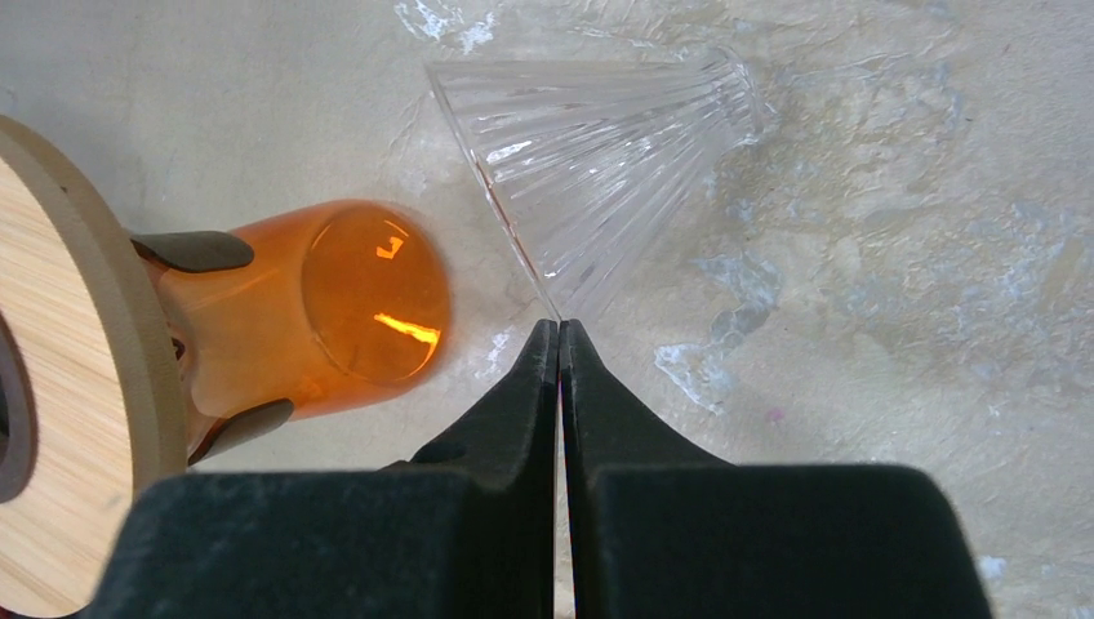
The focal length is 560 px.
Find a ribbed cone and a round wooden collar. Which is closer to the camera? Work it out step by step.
Ribbed cone: at (594, 138), depth ≈ 20.1 cm
Round wooden collar: at (97, 413), depth ≈ 10.7 cm
Compare the depths: 10.7 < 20.1
Closer to the camera: round wooden collar
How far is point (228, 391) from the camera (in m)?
0.154
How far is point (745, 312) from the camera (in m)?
0.198
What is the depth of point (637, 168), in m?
0.198
